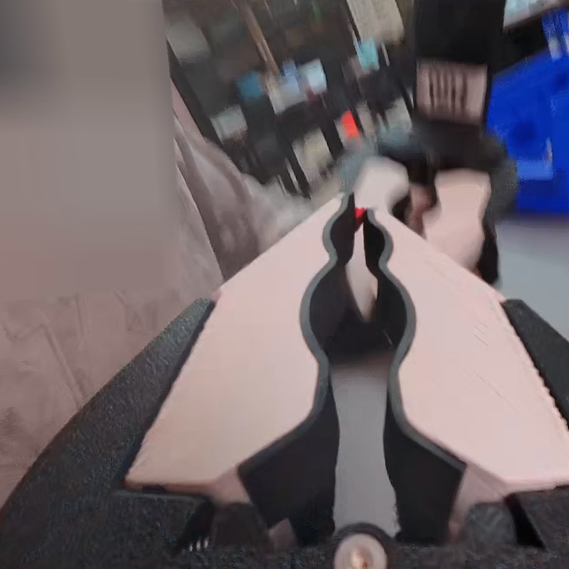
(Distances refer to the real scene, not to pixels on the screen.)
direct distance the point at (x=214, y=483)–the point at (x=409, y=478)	29 mm
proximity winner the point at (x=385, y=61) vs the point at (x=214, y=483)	the point at (x=214, y=483)
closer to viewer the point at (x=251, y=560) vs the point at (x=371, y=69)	the point at (x=251, y=560)
